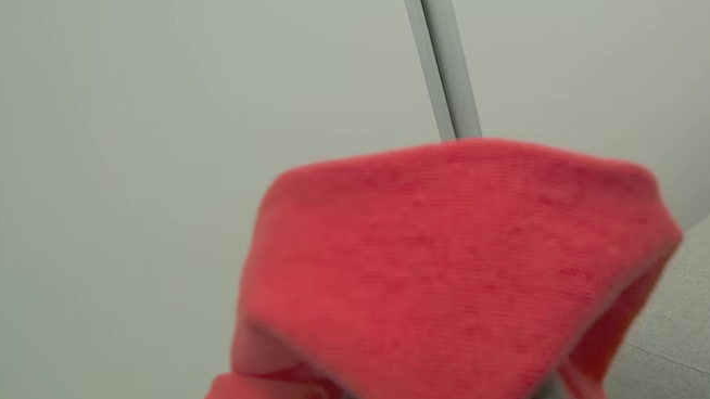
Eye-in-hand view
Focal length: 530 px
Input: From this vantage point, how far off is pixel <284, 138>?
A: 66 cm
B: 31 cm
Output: A
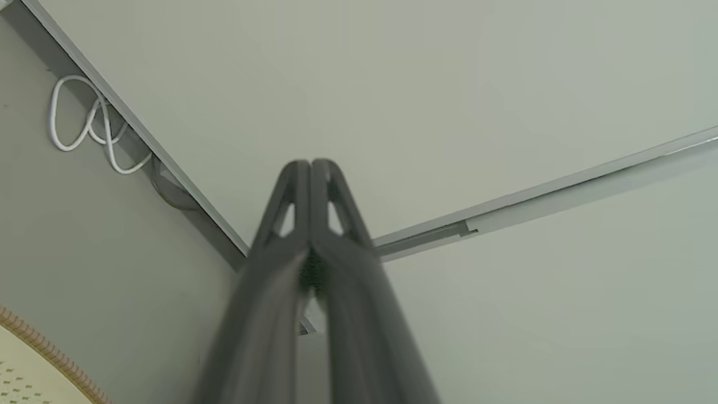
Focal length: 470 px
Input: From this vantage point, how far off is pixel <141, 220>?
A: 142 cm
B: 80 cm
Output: B
